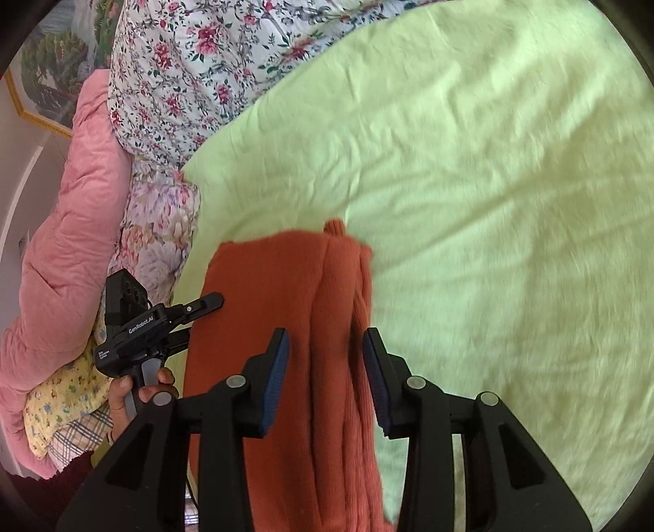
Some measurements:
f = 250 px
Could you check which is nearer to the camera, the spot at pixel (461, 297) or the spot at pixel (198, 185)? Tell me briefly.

It looks like the spot at pixel (461, 297) is nearer.

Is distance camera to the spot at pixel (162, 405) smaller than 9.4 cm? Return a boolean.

true

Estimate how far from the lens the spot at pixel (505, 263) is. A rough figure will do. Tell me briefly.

12 cm or so.

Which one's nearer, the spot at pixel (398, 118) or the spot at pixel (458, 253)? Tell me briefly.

Looks like the spot at pixel (458, 253).

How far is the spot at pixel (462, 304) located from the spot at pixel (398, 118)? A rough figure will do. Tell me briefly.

I get 16 cm.

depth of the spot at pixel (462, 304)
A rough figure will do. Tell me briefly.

13 cm from the camera.

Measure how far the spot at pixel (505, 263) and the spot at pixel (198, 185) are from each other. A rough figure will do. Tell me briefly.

roughly 54 cm

